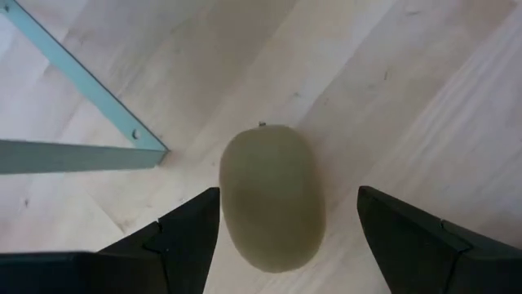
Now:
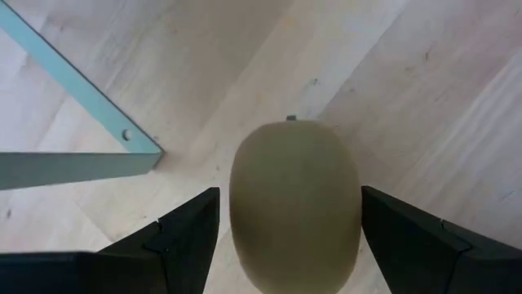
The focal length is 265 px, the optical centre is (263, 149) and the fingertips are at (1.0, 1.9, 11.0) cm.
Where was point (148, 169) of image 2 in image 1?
[153, 164]
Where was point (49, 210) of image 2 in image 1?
[64, 199]
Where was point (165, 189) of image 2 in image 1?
[168, 183]
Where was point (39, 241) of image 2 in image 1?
[54, 230]
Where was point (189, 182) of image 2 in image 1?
[189, 176]
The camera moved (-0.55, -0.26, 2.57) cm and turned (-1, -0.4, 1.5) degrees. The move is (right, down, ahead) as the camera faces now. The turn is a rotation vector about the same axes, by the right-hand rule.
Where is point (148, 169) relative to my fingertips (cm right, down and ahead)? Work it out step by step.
Match in image 1: (153, 164)
Lens distortion: small
With the camera's turn undone = (153, 164) rotated by (1, 0.4, -1.5) degrees = (156, 162)
Parallax in x = 156 − 148 = 8 px, too small to triangulate
Depth by eye ≈ 14.8 cm
Right of the camera = (x − centre x) × depth / focal length = (148 − 263) × 14.8 / 265 = -6.4 cm
Down from the camera = (y − centre y) × depth / focal length = (169 − 149) × 14.8 / 265 = 1.1 cm
Offset = (right, down, depth) − fingertips = (-6.4, 1.1, 14.8) − (1.0, 1.9, 11.0) = (-7.4, -0.8, 3.8) cm
Is that point where the fingertips would close? no
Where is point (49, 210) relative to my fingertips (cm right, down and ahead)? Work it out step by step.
Match in image 1: (64, 199)
Lens distortion: small
With the camera's turn undone = (64, 199) rotated by (1, 0.4, -1.5) degrees = (69, 199)
Parallax in x = 69 − 49 = 20 px
Pixels from centre = 69 − 263 = -194 px
Depth = (focal length × move right − pixels from centre × move ahead) / parallax = (265 × (-0.55) − (-194) × 2.57) / 20 = (-145.75 − (-498.58)) / 20 = 352.83 / 20 = 17.6 cm
Right of the camera ≈ -14.4 cm
Down from the camera ≈ 4.1 cm
Offset = (right, down, depth) − fingertips = (-14.4, 4.1, 17.6) − (1.0, 1.9, 11.0) = (-15.4, 2.2, 6.6) cm
Is that point where the fingertips would close? no
